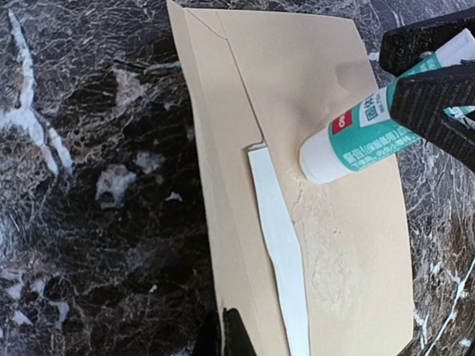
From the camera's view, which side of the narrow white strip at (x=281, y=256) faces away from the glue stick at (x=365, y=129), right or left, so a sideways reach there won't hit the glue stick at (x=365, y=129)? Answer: left
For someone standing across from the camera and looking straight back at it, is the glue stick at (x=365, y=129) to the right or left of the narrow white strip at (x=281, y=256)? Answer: left
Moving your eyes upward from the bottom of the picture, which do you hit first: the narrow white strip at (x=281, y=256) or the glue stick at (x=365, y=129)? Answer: the narrow white strip
